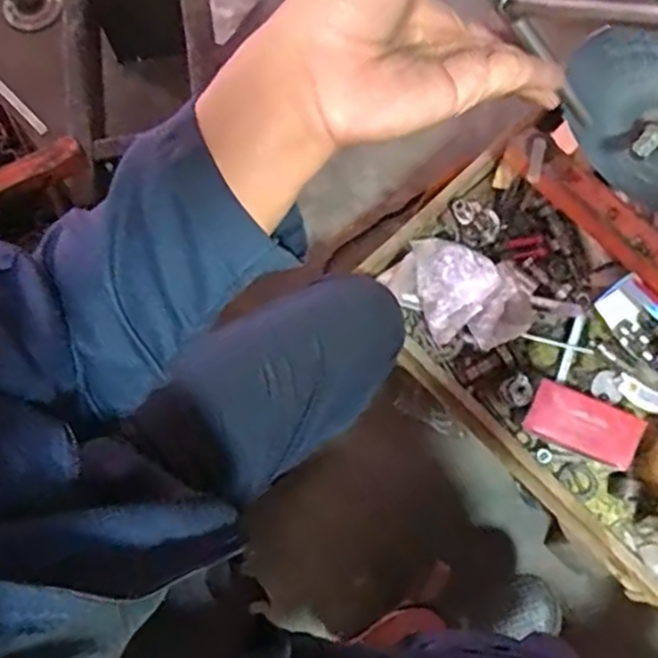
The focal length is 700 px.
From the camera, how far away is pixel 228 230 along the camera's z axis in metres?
0.352

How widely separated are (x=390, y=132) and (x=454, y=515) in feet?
2.981

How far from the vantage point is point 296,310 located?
74.7cm

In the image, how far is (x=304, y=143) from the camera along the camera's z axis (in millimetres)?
319

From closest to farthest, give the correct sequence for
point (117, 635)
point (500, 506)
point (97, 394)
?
point (117, 635) → point (97, 394) → point (500, 506)

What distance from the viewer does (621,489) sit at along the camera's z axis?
0.848 meters

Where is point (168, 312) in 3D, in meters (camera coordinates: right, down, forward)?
(-0.087, -0.009, 0.378)

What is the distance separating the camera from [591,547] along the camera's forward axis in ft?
2.783

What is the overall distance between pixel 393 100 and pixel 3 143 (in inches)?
35.18

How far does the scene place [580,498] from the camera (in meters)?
0.876

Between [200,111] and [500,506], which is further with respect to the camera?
[500,506]

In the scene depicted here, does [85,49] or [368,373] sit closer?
[368,373]

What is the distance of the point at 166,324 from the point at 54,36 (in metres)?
1.296

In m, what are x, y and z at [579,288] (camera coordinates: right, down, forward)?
(0.333, -0.053, 0.942)

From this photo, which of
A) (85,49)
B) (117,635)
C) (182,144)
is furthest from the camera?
(85,49)

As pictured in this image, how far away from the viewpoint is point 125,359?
39.1 centimetres

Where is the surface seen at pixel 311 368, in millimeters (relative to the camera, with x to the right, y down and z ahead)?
(-20, 42, 756)

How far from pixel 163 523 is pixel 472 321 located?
586 mm

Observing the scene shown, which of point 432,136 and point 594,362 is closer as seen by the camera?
point 594,362

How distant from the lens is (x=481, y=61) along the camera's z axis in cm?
33.6

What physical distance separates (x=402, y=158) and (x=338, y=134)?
997 mm

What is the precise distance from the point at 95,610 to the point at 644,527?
0.745m

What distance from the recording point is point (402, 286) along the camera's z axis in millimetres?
902
